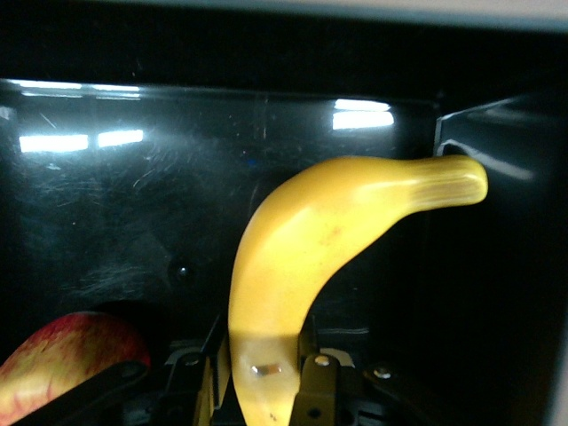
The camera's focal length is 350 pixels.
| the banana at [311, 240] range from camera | 12 cm |
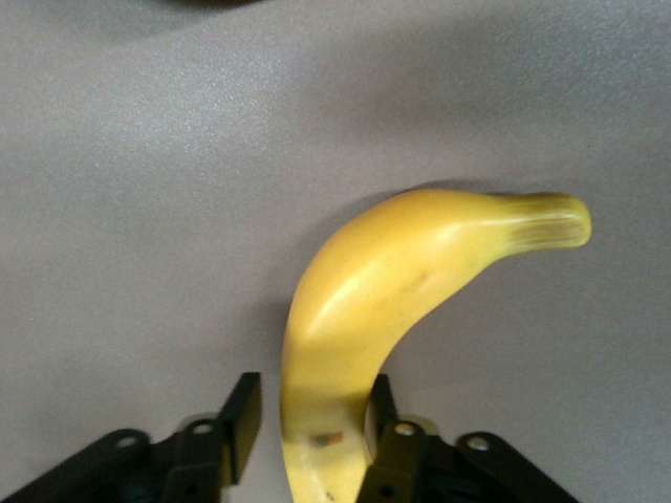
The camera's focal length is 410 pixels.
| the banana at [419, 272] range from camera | 12 cm |
